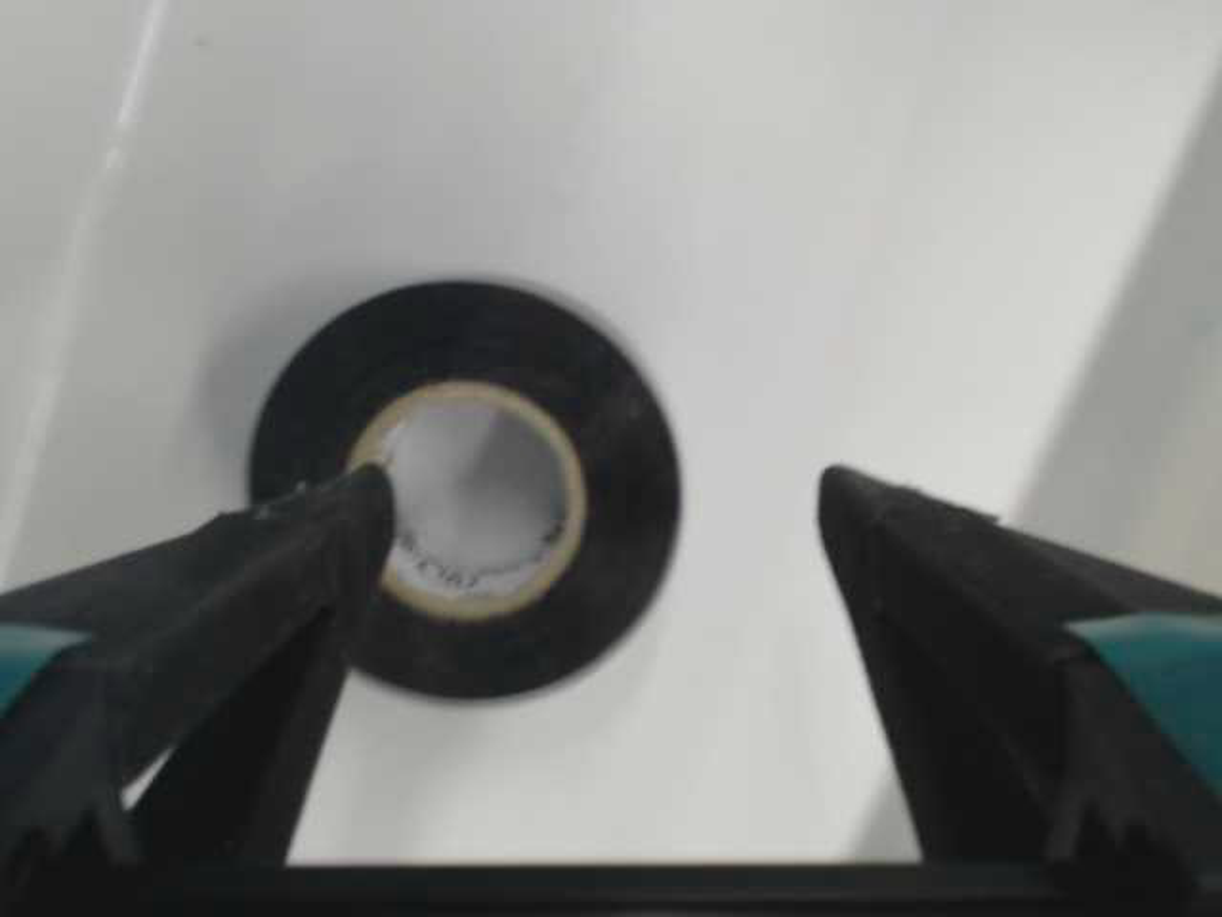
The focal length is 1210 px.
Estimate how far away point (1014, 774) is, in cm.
12.7
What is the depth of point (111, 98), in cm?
19.5
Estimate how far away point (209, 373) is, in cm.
20.8
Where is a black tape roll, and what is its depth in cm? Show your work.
Location: (623, 503)
Endpoints: (365, 301), (586, 665)
Size in pixels = sqrt((586 - 365)**2 + (665 - 301)**2) = 426 px
Real size ~ 6.7 cm
Depth = focal length * real size / size in pixels = 1210 * 6.7 / 426 = 19.0 cm
